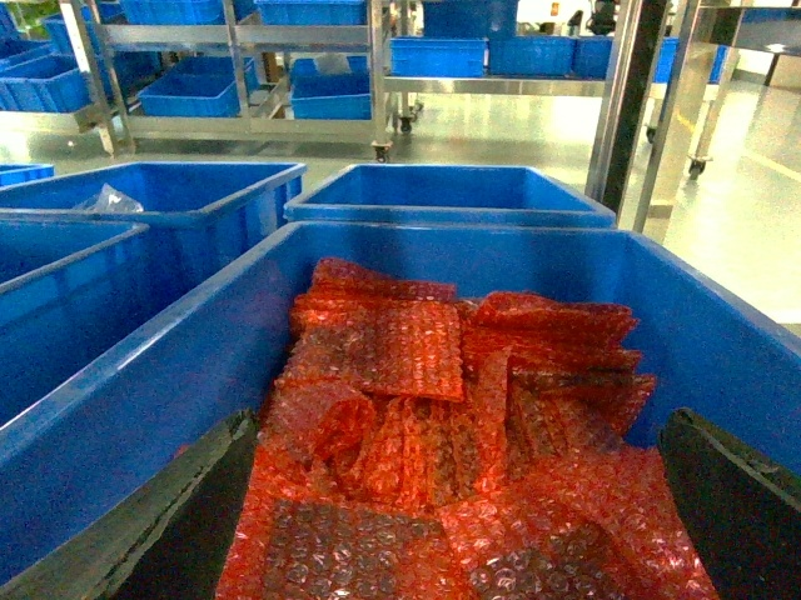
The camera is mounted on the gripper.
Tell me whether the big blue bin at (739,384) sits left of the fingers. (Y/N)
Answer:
N
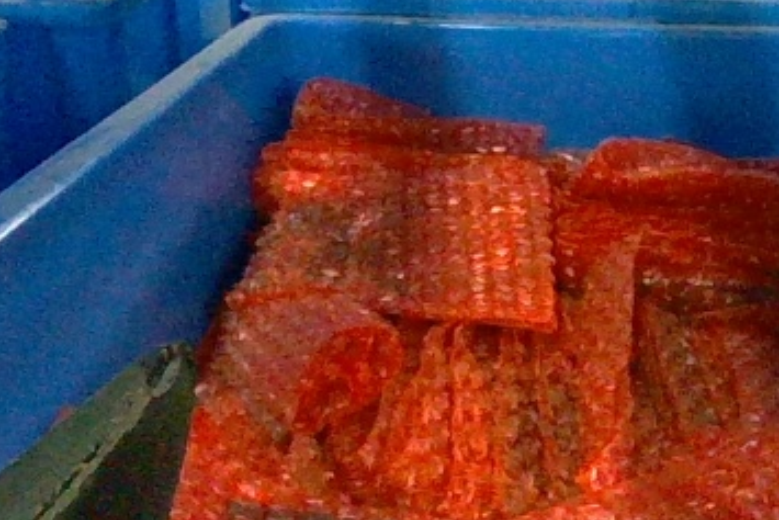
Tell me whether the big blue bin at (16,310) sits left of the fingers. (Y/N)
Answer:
Y
